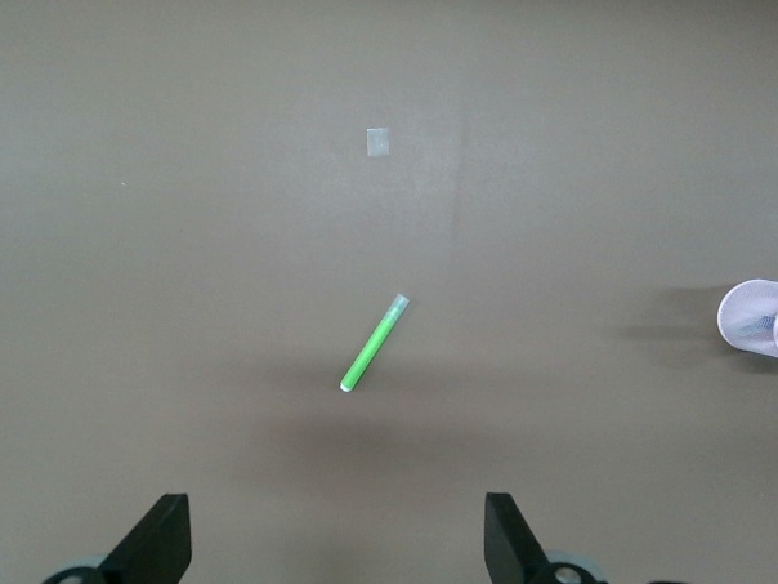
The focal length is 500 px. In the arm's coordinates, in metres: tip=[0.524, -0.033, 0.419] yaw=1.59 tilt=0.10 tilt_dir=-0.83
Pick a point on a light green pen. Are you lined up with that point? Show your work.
Light green pen: pixel (401, 302)
Spot straight below the gripper: (388, 313)
Offset right in the picture ≈ 0.015 m
Offset up in the picture ≈ 0.013 m
Picture right, in the arm's axes = (cos(yaw), sin(yaw)) = (cos(1.59), sin(1.59)) = (-0.019, 1.000)
Picture up, in the arm's axes = (-sin(yaw), cos(yaw)) = (-1.000, -0.019)
Move = offset right * picture right + offset up * picture up = 0.015 * (-0.019, 1.000) + 0.013 * (-1.000, -0.019) = (-0.013, 0.015) m
Goal = tip + move = (0.524, -0.033) + (-0.013, 0.015) = (0.511, -0.018) m
Distance to move = sqrt((-0.013)^2 + 0.015^2) = 0.01985 m
Lined up (within 0.02 m)? 0.01985 < 0.02, so yes
